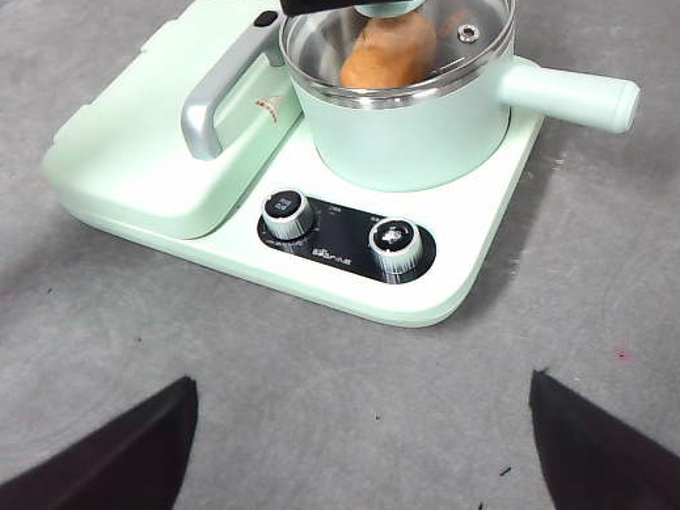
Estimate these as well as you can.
(1) At what distance from the camera does point x=484, y=59 appear (cm)?
Solution: 35.4 cm
(2) what depth is the potatoes at x=388, y=50 at
(Unit: cm)
Solution: 38.7 cm
(3) Could you estimate how far point x=77, y=348 is from the camera (cm)?
Solution: 47.4 cm
(4) Not the pixel distance, the real one: how far is the potatoes at x=388, y=50 from point x=549, y=337 (cm)?
Solution: 21.9 cm
(5) Quick one: depth of point x=549, y=337 (cm)?
Solution: 39.4 cm
(6) How far from the camera would you say point x=450, y=119 is (cm)?
Solution: 37.4 cm
(7) From the camera, how far is point x=341, y=332 (cm)?
Solution: 43.0 cm
